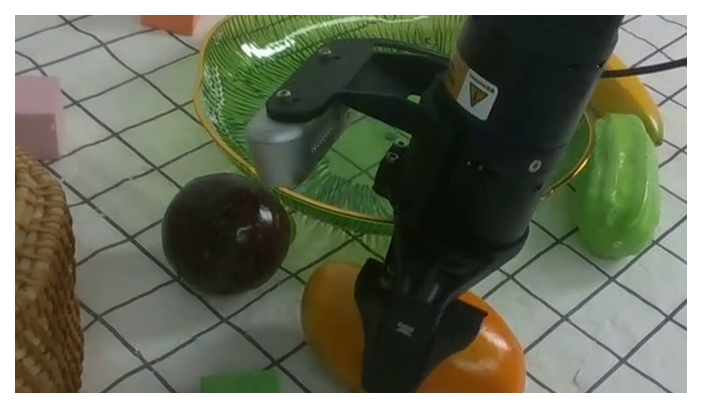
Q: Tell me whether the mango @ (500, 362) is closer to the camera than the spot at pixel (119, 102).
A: Yes.
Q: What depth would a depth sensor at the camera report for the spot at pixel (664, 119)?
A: Roughly 71.8 centimetres.
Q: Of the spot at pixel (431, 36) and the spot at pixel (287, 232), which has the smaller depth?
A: The spot at pixel (287, 232).
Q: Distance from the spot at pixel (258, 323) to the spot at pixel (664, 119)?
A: Somewhere around 36.1 centimetres.
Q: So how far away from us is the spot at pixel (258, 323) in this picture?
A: Close to 52.4 centimetres.
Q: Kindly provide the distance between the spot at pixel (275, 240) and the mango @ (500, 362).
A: Best guess: 13.5 centimetres.
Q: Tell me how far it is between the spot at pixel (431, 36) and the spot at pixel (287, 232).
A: Looks like 26.3 centimetres.
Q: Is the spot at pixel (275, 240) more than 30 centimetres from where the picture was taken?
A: Yes.
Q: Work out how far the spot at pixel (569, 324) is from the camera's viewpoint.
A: Depth: 55.0 centimetres.
